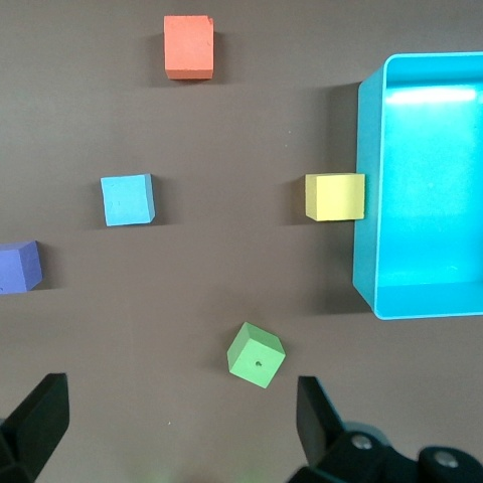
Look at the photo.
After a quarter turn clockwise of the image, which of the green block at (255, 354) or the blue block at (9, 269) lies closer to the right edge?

the blue block

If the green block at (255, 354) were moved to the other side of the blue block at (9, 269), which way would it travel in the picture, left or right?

left

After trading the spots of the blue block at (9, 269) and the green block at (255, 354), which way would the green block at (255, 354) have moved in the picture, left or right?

left

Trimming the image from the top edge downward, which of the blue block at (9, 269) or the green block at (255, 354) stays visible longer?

the green block

